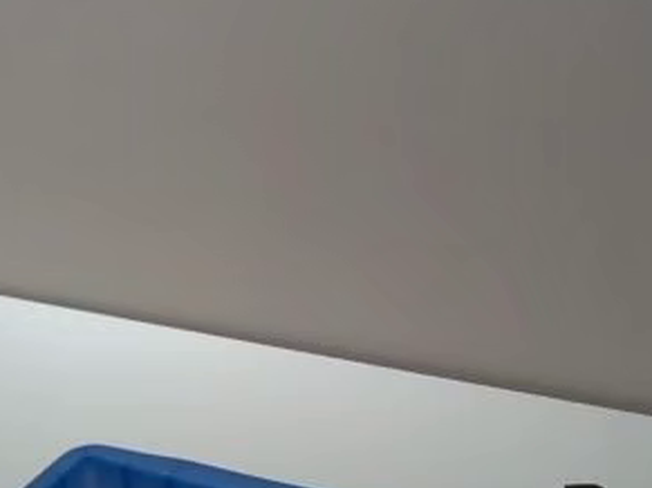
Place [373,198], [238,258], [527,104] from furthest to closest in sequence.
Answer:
[238,258] > [373,198] > [527,104]

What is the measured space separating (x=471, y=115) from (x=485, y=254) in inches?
3.61

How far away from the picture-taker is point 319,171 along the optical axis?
604mm

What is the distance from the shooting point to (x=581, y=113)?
52.9 centimetres

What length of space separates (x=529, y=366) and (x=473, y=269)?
0.077 m

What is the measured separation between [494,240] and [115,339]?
0.949ft

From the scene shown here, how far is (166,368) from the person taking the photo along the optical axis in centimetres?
61.9

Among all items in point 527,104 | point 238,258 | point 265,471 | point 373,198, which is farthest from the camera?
point 238,258

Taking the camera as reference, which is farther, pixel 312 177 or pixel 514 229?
pixel 312 177

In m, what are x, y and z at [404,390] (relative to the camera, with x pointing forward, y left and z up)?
(0.591, -0.053, -0.099)

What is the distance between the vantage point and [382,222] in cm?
59.9

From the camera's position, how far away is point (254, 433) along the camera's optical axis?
0.542 meters

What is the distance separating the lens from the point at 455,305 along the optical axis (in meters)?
0.599

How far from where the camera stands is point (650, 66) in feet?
1.659

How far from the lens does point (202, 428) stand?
0.547m

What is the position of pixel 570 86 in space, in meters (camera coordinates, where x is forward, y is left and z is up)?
(0.526, -0.146, 0.094)

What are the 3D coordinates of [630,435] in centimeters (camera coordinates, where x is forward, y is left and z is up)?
(54.1, -19.1, -12.0)

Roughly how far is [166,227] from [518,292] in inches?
10.37

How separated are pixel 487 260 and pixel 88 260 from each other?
318 mm

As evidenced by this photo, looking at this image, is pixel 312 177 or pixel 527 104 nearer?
pixel 527 104

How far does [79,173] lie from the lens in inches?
26.68

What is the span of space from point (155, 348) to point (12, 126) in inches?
8.08

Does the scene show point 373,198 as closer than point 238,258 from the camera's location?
Yes
